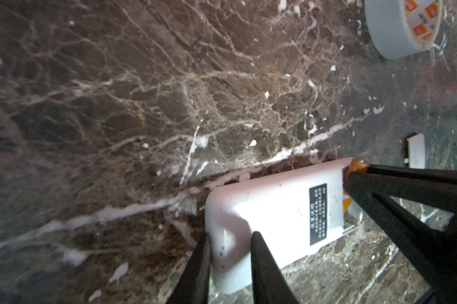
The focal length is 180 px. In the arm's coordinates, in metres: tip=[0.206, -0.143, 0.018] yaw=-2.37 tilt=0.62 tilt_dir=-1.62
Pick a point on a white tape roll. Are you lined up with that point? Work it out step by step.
White tape roll: at (403, 10)
Spot straight below the gripper: (228, 242)
Error right in the image ~ 0.151 m
Error up in the image ~ 0.144 m
Image right, in the arm's axes = (cos(yaw), sin(yaw)) = (cos(-2.37), sin(-2.37)) = (-0.717, -0.697)
Image up, in the arm's axes = (-sin(yaw), cos(yaw)) = (0.697, -0.717)
Move = error right * image right + error up * image up = 0.151 * (-0.717, -0.697) + 0.144 * (0.697, -0.717) = (-0.008, -0.208) m
Target = tip + move = (0.206, -0.143) + (-0.008, -0.208) = (0.198, -0.351) m
Length of the move = sqrt((-0.008)**2 + (-0.208)**2) = 0.208 m
Lined up (within 0.02 m)? 0.208 >= 0.02, so no
